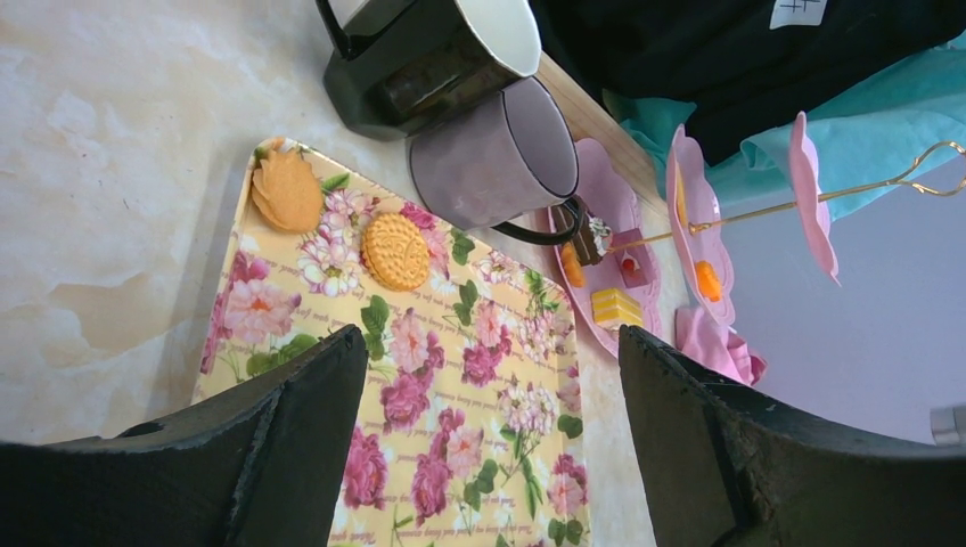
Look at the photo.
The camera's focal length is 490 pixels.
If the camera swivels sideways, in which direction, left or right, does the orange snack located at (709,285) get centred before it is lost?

Right

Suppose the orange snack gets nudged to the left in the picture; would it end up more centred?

Yes

